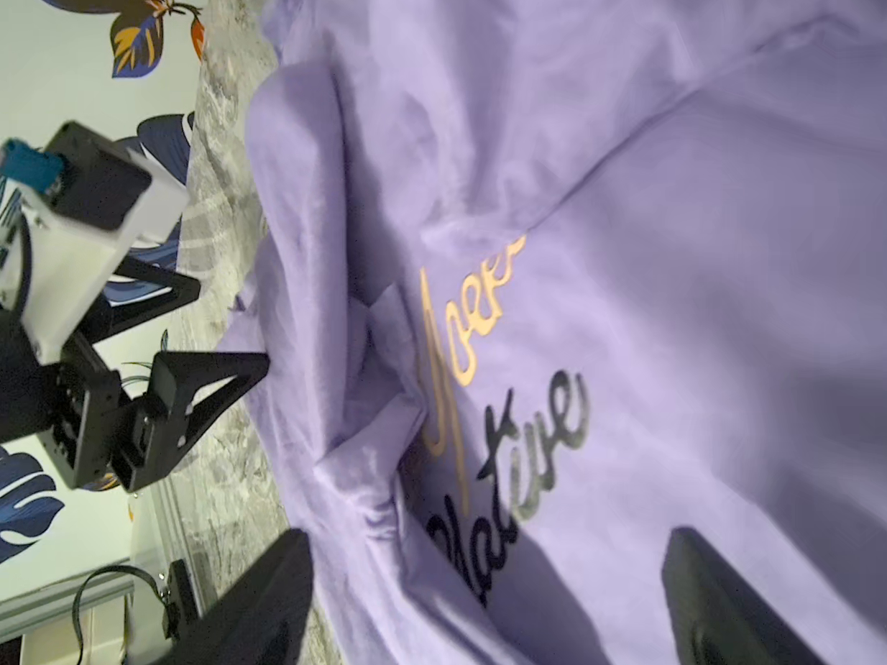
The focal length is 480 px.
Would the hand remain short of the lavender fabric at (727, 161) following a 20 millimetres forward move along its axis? yes
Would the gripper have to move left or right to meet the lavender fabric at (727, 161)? The lavender fabric at (727, 161)? right.
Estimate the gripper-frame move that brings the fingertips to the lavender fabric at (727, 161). You'd move 47 millimetres to the right, 64 millimetres up and 37 millimetres forward.
